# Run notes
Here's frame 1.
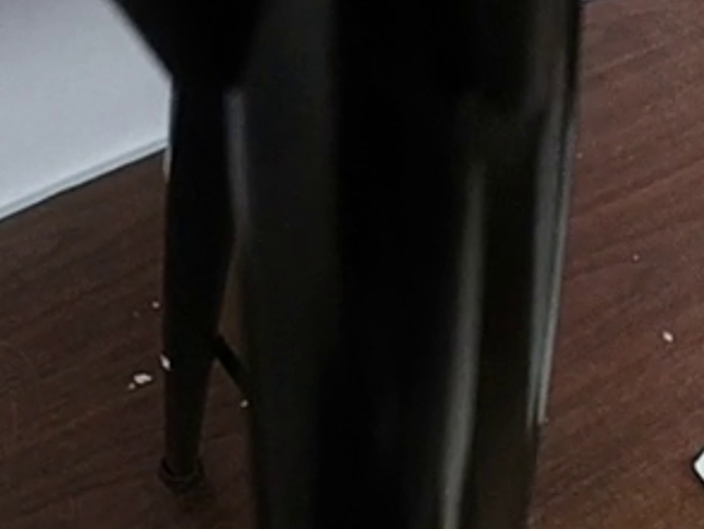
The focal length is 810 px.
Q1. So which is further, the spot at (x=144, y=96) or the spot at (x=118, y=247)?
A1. The spot at (x=144, y=96).

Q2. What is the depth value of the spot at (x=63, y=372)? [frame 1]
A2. 15.3 in.

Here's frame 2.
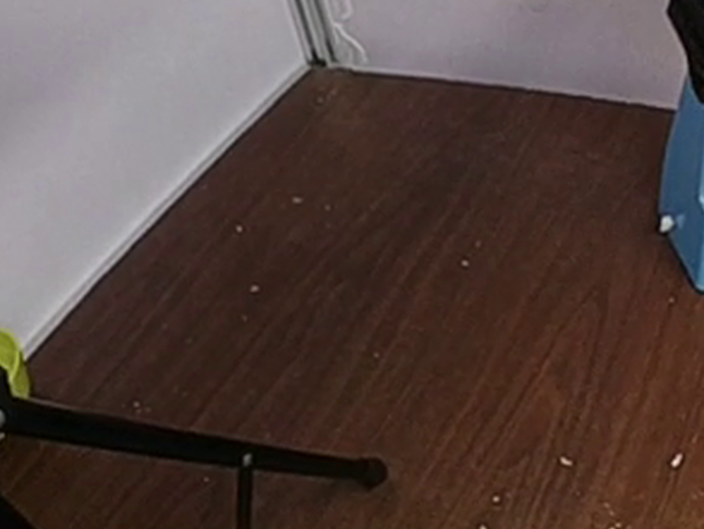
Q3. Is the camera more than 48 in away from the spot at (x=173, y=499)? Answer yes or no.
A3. No.

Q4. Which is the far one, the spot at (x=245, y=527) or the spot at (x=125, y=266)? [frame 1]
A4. The spot at (x=125, y=266).

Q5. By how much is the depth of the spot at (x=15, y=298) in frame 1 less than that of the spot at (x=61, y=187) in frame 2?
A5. 10.7 in.

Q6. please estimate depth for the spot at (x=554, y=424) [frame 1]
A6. 13.2 in.

